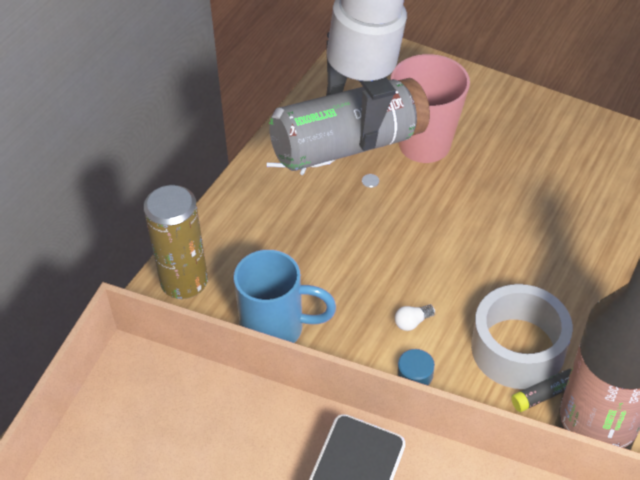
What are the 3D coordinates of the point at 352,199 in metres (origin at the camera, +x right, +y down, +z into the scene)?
(0.038, -0.048, 1.253)

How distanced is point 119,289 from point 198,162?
710 mm

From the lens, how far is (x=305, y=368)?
1.049 meters

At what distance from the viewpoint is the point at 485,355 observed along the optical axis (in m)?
1.076

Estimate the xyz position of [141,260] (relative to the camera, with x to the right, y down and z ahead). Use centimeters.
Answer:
(-28.8, 3.3, 171.8)

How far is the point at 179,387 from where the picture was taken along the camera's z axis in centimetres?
108.9

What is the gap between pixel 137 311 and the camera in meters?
1.090

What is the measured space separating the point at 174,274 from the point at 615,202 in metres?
0.520

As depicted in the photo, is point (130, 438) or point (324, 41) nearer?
point (130, 438)

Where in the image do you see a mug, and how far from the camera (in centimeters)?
(270, 284), 113.3 centimeters

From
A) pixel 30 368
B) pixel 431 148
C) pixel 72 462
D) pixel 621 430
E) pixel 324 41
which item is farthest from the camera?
pixel 324 41

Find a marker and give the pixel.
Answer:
[541,391]

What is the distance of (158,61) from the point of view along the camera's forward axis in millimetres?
1533

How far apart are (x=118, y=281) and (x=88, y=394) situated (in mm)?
604

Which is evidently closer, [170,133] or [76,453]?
[76,453]

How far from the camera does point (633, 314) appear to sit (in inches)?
34.01

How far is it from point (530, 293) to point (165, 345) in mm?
386

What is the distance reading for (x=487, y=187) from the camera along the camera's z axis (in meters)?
1.262

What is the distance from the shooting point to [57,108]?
1.358m
